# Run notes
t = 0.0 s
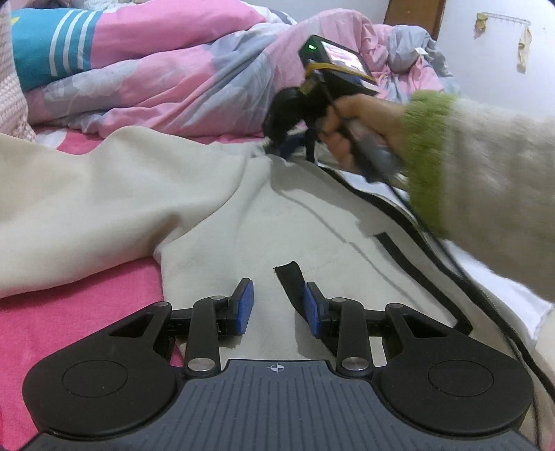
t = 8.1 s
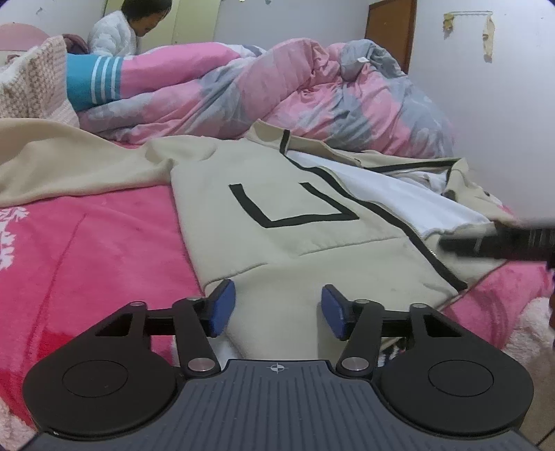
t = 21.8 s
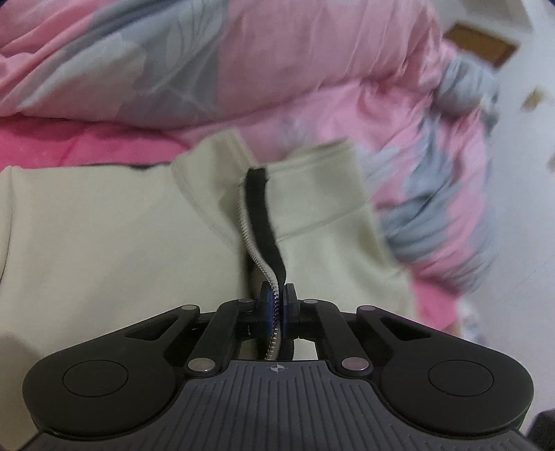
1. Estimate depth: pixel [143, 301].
Approximately 11.3 cm
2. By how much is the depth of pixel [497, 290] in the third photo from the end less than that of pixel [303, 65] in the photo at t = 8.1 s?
44.4 cm
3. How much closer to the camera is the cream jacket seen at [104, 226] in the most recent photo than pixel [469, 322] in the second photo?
4.4 cm
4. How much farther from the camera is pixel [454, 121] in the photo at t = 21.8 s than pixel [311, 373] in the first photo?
28.8 cm
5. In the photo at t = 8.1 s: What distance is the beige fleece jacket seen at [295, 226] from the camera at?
Approximately 24.2 cm
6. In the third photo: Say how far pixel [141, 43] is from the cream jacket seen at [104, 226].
Approximately 12.0 cm
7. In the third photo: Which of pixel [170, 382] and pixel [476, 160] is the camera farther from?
Pixel [476, 160]
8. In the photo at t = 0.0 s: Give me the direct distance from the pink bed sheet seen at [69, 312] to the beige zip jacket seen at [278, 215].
Approximately 16.9 cm
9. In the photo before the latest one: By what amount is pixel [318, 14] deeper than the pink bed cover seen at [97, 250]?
Approximately 179.4 cm
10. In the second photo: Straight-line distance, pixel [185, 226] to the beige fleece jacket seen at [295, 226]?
Approximately 10.0 cm
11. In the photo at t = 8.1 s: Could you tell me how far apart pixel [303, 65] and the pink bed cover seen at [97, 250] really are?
Approximately 70.9 cm
